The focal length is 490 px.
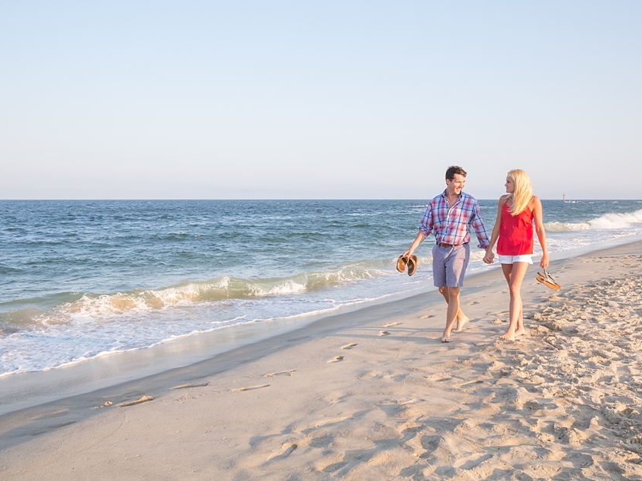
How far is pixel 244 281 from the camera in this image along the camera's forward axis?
1118 centimetres

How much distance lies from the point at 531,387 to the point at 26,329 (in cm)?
721

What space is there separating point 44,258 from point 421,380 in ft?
47.3

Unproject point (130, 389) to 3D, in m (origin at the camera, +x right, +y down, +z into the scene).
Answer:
(-1.79, 1.40, 4.61)

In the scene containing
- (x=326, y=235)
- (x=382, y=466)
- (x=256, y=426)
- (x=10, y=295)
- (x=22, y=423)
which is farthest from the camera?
(x=326, y=235)

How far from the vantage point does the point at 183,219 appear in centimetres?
3727

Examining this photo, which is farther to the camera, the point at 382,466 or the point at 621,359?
the point at 621,359

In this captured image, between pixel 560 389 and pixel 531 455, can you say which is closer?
pixel 531 455

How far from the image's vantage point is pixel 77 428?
355 centimetres

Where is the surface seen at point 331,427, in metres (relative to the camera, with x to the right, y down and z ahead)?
(0.07, 1.22, 3.18)

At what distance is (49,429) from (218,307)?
554 centimetres

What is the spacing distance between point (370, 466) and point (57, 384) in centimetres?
379

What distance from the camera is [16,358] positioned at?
5983mm

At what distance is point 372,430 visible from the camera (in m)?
3.07

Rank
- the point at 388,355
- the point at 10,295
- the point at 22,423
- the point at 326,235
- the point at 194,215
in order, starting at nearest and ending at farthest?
1. the point at 22,423
2. the point at 388,355
3. the point at 10,295
4. the point at 326,235
5. the point at 194,215

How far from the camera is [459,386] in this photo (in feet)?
12.5

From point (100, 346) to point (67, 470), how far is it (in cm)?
390

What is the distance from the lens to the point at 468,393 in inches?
143

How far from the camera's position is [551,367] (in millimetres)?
4053

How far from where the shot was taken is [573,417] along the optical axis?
3.11 m

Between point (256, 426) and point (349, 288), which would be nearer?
point (256, 426)

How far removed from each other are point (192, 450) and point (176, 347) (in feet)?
11.6

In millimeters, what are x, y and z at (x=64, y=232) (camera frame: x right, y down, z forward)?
(-12651, -375, 24232)
